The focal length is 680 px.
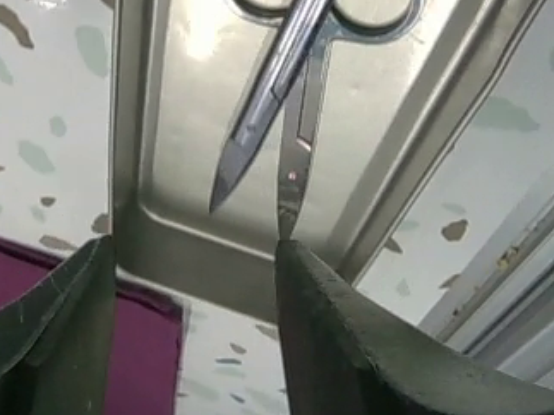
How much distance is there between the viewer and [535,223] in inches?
9.86

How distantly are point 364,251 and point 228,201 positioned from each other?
0.054 metres

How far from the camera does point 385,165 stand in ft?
0.741

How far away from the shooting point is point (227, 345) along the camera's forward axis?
1.192 ft

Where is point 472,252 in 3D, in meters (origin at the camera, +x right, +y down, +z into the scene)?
(0.070, 0.016, 0.253)

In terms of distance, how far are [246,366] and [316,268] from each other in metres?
0.264

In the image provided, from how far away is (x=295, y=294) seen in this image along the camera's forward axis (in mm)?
125

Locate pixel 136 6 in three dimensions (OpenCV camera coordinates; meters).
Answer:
(-0.040, -0.057, 0.187)

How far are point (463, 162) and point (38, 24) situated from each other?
0.464 feet

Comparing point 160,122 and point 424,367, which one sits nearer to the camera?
point 424,367

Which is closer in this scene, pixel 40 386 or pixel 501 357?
pixel 40 386

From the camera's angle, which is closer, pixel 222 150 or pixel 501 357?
pixel 222 150

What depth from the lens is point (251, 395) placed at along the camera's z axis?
1.353 feet

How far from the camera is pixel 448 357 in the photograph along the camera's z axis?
0.287 ft

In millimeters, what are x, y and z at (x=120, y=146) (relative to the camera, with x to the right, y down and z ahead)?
(-53, -21, 224)

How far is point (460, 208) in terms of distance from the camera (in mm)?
235

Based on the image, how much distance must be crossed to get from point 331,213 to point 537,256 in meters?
0.080

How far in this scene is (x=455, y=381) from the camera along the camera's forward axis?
0.250 feet

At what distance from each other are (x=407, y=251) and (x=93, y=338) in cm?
16.3

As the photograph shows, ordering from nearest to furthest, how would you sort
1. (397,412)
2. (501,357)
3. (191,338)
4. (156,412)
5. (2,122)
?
1. (397,412)
2. (2,122)
3. (501,357)
4. (191,338)
5. (156,412)

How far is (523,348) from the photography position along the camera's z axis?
0.294 metres

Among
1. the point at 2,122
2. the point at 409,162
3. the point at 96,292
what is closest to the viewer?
the point at 96,292

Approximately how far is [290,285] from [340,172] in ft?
0.356
